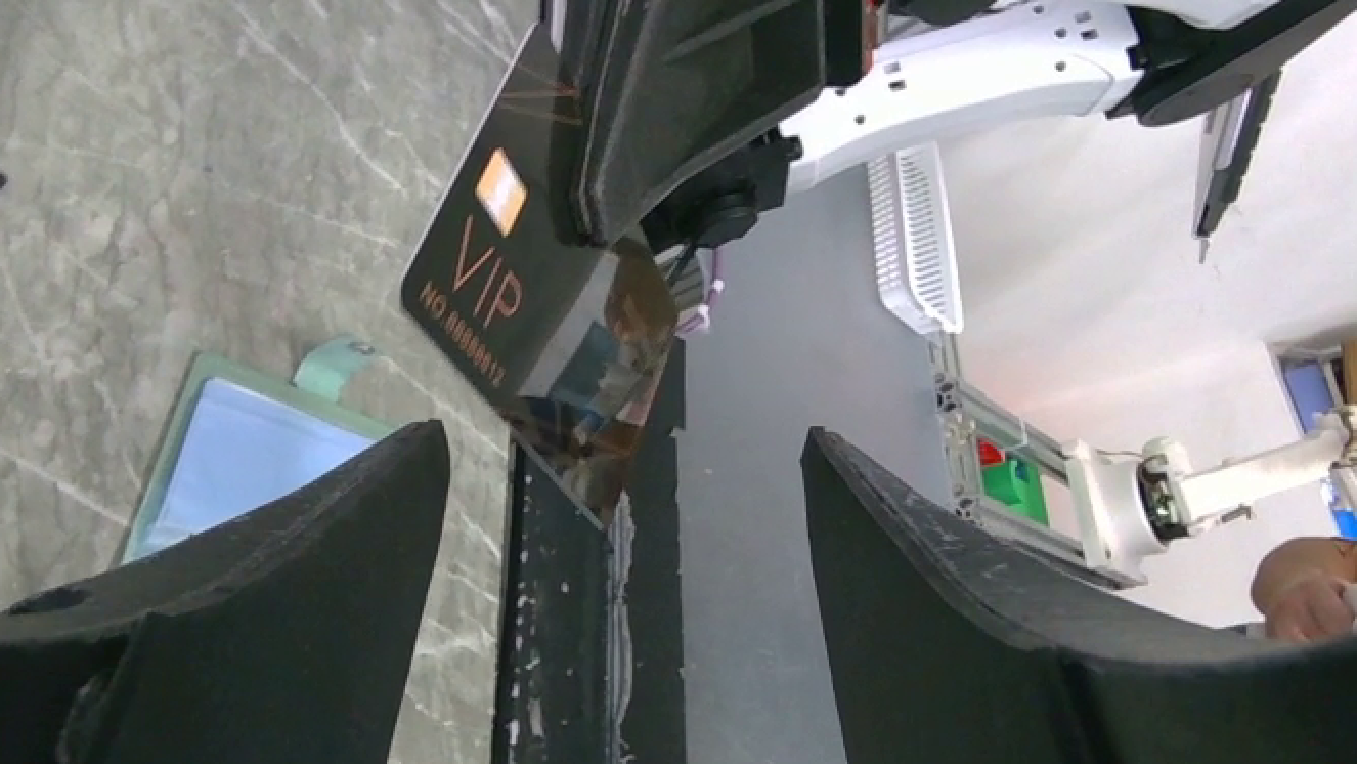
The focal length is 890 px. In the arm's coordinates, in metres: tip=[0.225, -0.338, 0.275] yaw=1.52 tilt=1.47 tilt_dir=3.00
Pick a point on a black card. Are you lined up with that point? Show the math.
Black card: pixel (543, 310)
Where the gripper would land if it went straight down: (132, 660)
Offset right in the picture ≈ -0.017 m, after correcting for the viewing angle (in raw pixels, the point is right of the landing spot)
Offset up in the picture ≈ 0.019 m
Picture right, in the arm's axes = (cos(yaw), sin(yaw)) = (cos(1.52), sin(1.52)) = (0.051, 0.999)
Picture up, in the arm's axes = (-sin(yaw), cos(yaw)) = (-0.999, 0.051)
Move = offset right × picture right + offset up × picture up = -0.017 × (0.051, 0.999) + 0.019 × (-0.999, 0.051) = (-0.020, -0.016) m
Goal = tip + move = (0.225, -0.338) + (-0.020, -0.016) = (0.205, -0.354) m
Length of the move = √((-0.020)² + (-0.016)²) = 0.026 m
Lined up (within 0.02 m)? 0.026 ≥ 0.02, so no
